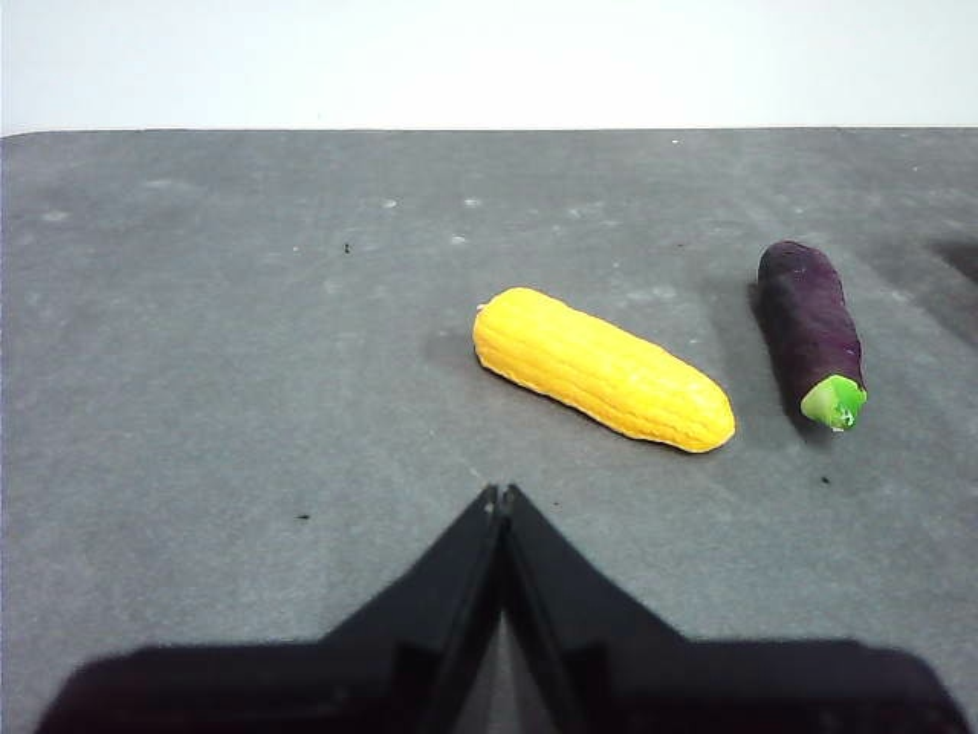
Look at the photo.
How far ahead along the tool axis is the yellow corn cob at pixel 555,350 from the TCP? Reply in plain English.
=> The gripper's remaining advance to be level with the yellow corn cob at pixel 555,350 is 7.4 inches.
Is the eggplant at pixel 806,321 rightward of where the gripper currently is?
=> yes
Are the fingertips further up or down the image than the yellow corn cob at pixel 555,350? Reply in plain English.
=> The fingertips are further down in the image.
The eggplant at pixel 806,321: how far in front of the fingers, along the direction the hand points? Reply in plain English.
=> Only counting the approach direction, the eggplant at pixel 806,321 is forward of the fingertip plane by 8.8 inches.
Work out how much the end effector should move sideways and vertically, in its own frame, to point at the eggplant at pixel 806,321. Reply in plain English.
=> To line the gripper up with the eggplant at pixel 806,321 in its own frame, it should move 6.1 inches right and 1.2 inches down.
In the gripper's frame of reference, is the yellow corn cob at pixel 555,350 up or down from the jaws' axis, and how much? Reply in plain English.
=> The up/down move of the end effector in its own frame that lines it up with the yellow corn cob at pixel 555,350 is 1.3 inches down.
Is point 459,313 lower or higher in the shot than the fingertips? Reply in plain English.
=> Point 459,313 is higher in the shot.
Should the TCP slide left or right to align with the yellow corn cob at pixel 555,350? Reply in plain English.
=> Relative to the gripper, the yellow corn cob at pixel 555,350 is on the right.
